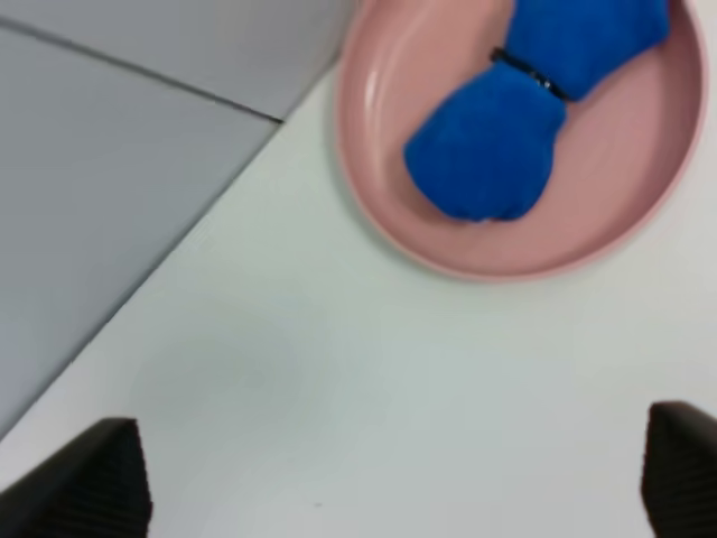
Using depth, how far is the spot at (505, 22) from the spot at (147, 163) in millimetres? Around 210 mm, point to point.
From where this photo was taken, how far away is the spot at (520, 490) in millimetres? Around 367 mm.
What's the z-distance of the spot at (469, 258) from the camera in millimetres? Looks like 374 mm.
